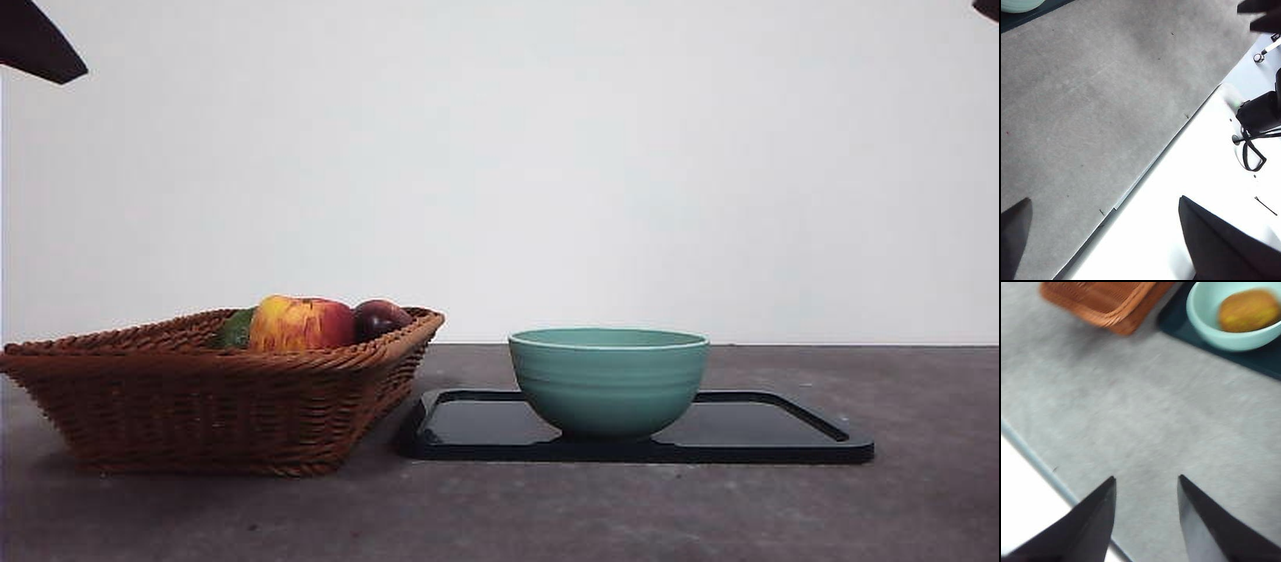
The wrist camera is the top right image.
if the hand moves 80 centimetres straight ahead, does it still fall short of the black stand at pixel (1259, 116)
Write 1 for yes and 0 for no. 0
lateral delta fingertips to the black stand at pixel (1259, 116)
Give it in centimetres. 25 centimetres right
